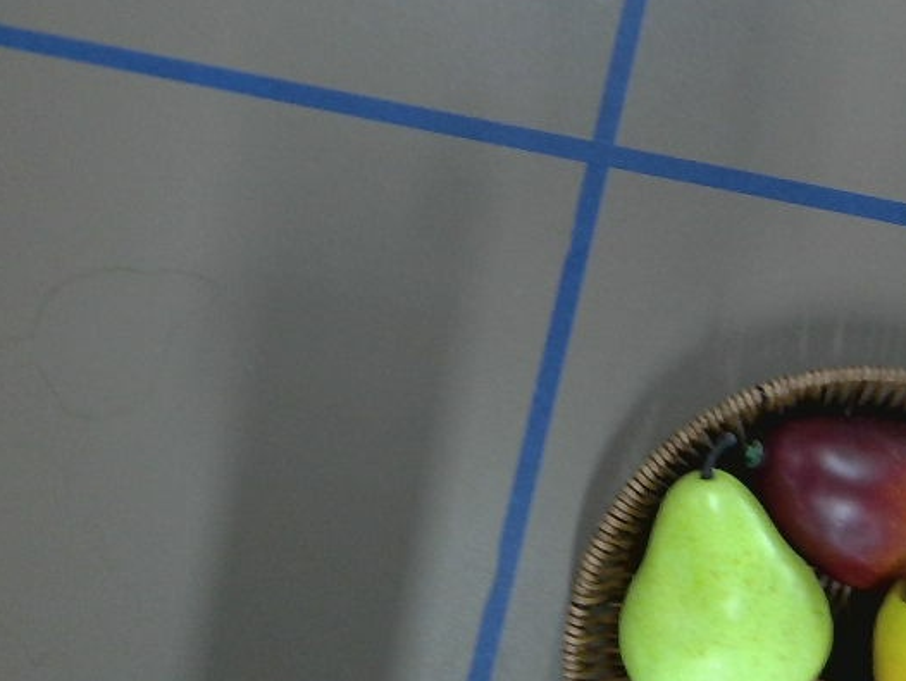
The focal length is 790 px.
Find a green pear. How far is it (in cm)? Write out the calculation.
Position in the image: (726, 614)
Edge pixels: (632, 581), (815, 581)
Size in pixels = 815 − 632 = 183 px
Physical size ≈ 6.2 cm
Depth = focal length × physical size ÷ size in pixels = 790 × 6.2 ÷ 183 = 26.8 cm
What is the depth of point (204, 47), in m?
0.352
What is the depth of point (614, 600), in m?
0.294
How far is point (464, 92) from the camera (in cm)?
34.9
